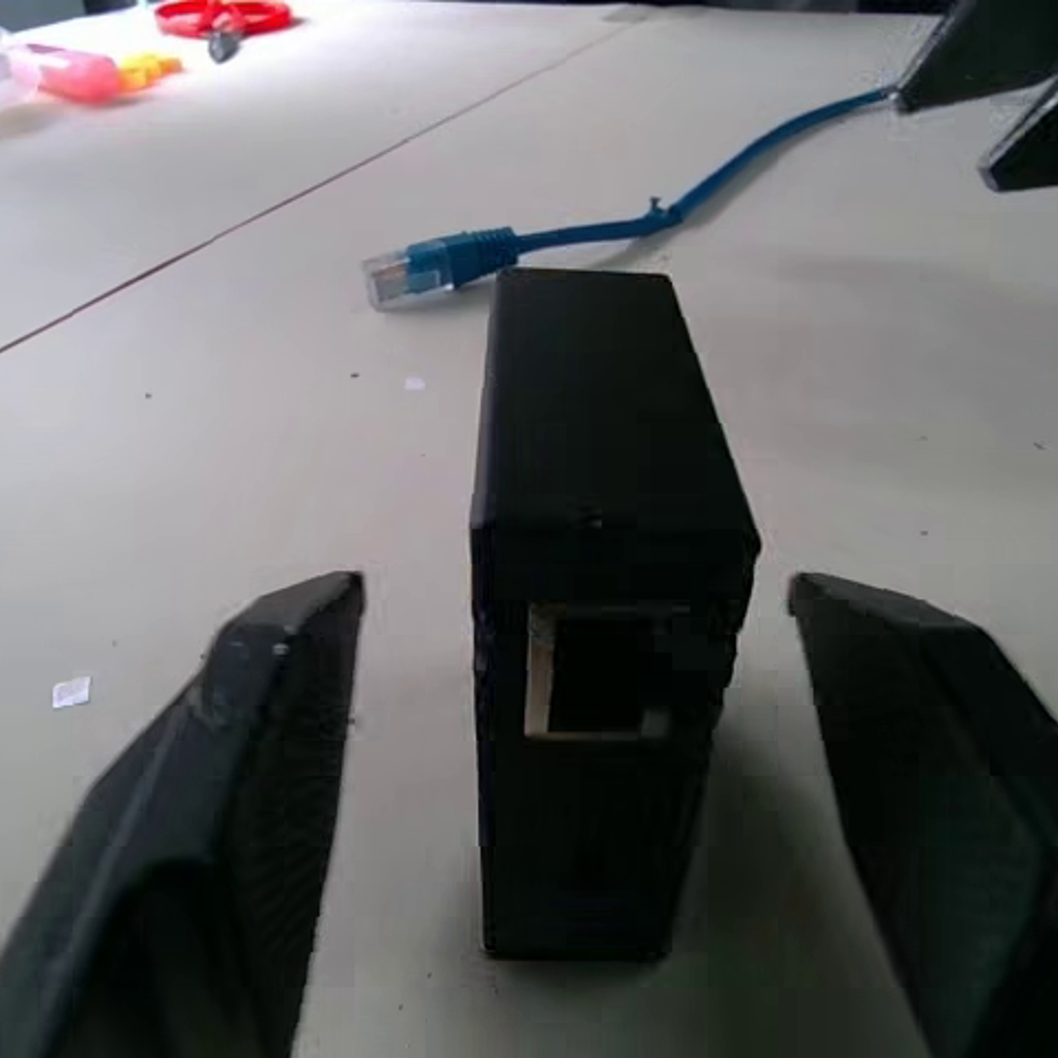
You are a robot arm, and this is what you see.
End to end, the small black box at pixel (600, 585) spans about 8.6 centimetres.
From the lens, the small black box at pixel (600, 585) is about 7.6 centimetres away.
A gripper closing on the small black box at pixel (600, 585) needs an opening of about 2.4 centimetres.
